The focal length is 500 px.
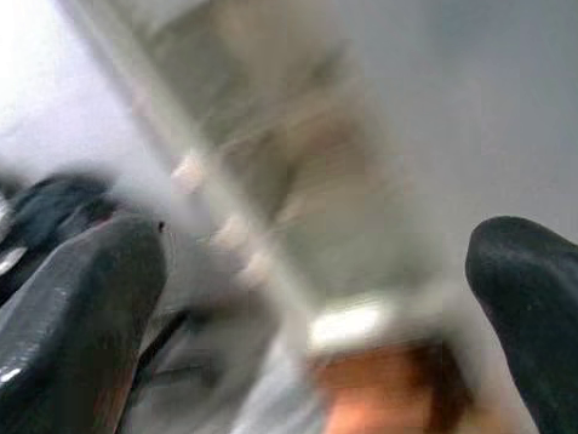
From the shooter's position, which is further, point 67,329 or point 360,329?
point 360,329

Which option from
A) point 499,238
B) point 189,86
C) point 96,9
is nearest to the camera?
point 499,238

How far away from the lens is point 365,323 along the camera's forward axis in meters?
0.923

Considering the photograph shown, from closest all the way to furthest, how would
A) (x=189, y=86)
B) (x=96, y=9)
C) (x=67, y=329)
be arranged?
(x=67, y=329)
(x=96, y=9)
(x=189, y=86)

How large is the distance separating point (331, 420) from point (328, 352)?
0.572 feet

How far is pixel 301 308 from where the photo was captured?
0.943 meters

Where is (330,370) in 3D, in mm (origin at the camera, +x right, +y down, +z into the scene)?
(81, 303, 981)

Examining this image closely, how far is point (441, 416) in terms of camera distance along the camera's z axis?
96.2 cm

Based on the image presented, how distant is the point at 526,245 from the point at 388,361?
2.984 ft

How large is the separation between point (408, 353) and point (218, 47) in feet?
2.217

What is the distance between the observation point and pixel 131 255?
8.3 cm

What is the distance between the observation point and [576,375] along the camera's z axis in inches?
2.70

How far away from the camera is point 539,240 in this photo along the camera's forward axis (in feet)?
0.269

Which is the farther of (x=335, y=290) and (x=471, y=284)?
(x=335, y=290)

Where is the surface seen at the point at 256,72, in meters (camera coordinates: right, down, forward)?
(-0.065, -0.288, 0.983)

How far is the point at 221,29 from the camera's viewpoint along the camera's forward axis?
940 mm

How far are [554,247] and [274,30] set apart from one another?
36.83 inches

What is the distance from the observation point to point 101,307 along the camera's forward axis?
7.2cm

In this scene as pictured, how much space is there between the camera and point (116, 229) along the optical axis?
8.3 cm

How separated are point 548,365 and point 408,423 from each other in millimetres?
937

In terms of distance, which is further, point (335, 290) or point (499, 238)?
point (335, 290)

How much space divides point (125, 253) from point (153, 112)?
70.9 centimetres

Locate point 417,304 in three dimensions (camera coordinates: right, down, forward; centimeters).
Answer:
(23.2, 15.9, 89.5)
